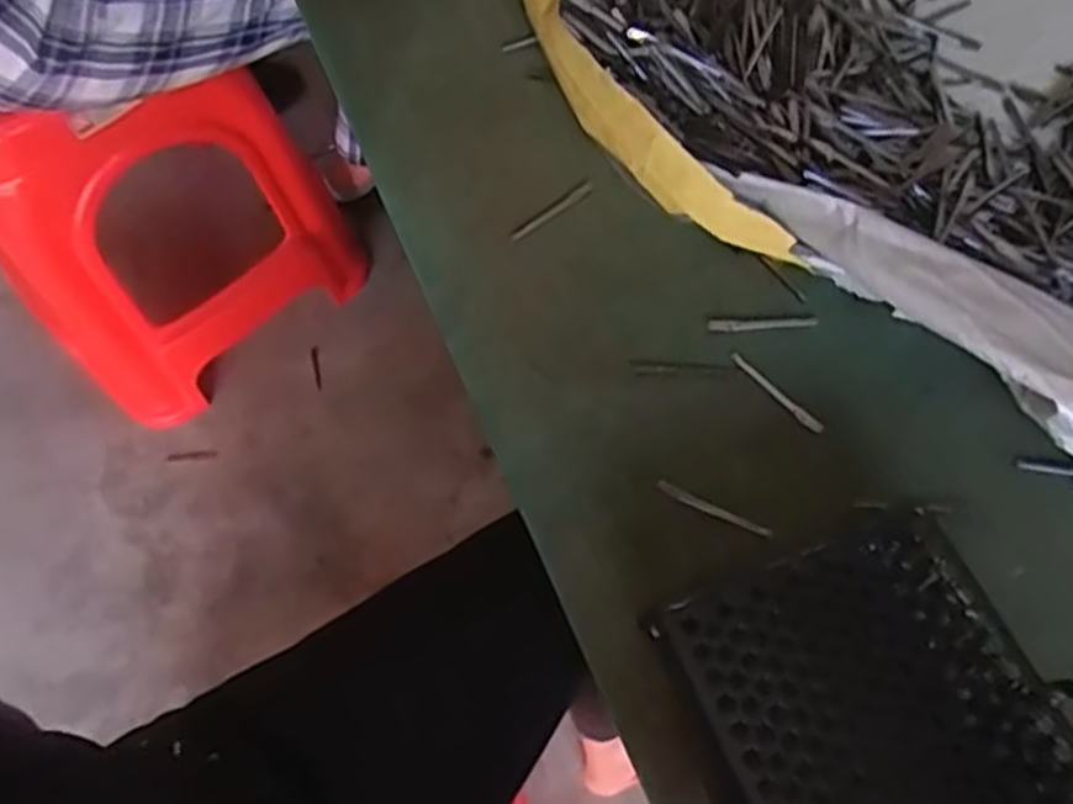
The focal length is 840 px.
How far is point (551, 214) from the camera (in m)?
0.560
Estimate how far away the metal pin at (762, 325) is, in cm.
51.1
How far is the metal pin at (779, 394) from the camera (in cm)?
49.6
